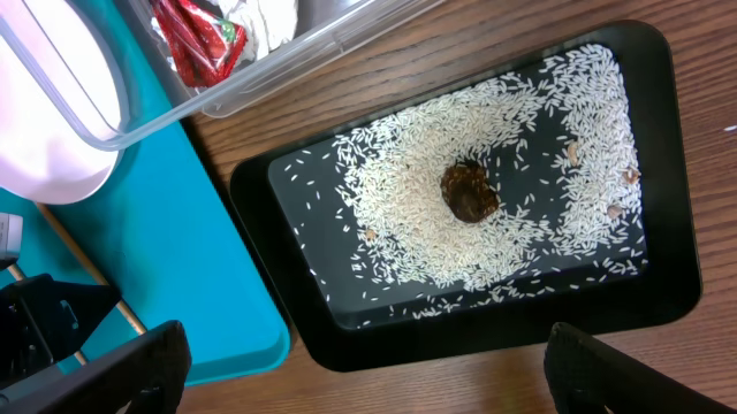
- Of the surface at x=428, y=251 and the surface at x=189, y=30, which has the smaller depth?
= surface at x=189, y=30
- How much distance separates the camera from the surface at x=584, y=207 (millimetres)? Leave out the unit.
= 257
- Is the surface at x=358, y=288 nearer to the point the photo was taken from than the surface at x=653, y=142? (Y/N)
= N
